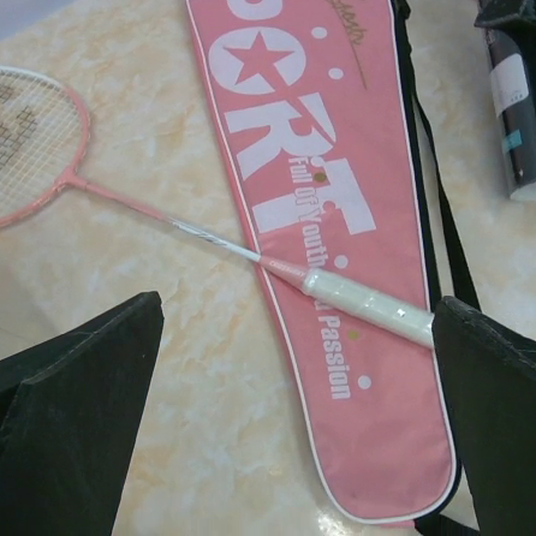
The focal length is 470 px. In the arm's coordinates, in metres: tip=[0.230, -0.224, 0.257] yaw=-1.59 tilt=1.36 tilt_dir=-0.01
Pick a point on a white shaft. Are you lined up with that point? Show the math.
White shaft: pixel (363, 302)
Going straight down, the gripper lands at: (302, 415)
Error right in the image ~ 0.048 m
Error up in the image ~ 0.084 m
Image right, in the arm's axes = (cos(yaw), sin(yaw)) = (cos(-1.59), sin(-1.59)) = (-0.019, -1.000)
Image up, in the arm's axes = (-sin(yaw), cos(yaw)) = (1.000, -0.019)
Move = error right * image right + error up * image up = 0.048 * (-0.019, -1.000) + 0.084 * (1.000, -0.019) = (0.083, -0.050) m
New position = tip + move = (0.230, -0.224) + (0.083, -0.050) = (0.313, -0.274) m
Length of the move = sqrt(0.083**2 + (-0.050)**2) = 0.097 m
Lined up (within 0.02 m)? 0.097 >= 0.02, so no
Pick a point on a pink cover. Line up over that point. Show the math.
Pink cover: pixel (293, 34)
Going straight down, the gripper lands at: (302, 415)
Error right in the image ~ -0.009 m
Error up in the image ~ 0.400 m
Image right, in the arm's axes = (cos(yaw), sin(yaw)) = (cos(-1.59), sin(-1.59)) = (-0.019, -1.000)
Image up, in the arm's axes = (-sin(yaw), cos(yaw)) = (1.000, -0.019)
Move = error right * image right + error up * image up = -0.009 * (-0.019, -1.000) + 0.400 * (1.000, -0.019) = (0.400, 0.001) m
New position = tip + move = (0.230, -0.224) + (0.400, 0.001) = (0.630, -0.223) m
Length of the move = sqrt(0.400**2 + 0.001**2) = 0.400 m
Lined up to begin with (within 0.02 m)? 0.400 >= 0.02, so no
